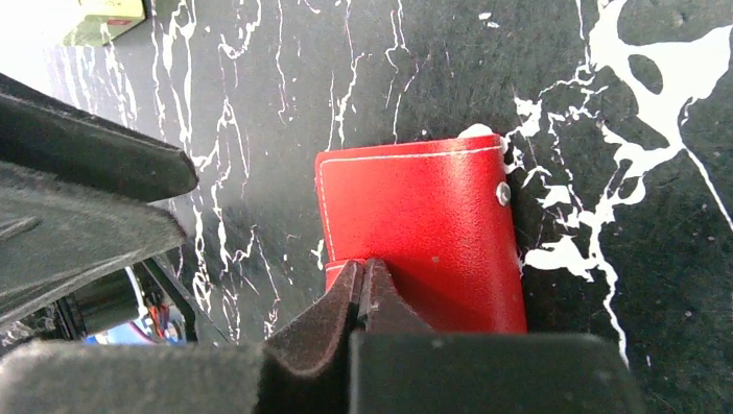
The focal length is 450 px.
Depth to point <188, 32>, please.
0.244 m.
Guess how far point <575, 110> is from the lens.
0.106 m.
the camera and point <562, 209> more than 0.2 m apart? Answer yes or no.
No.
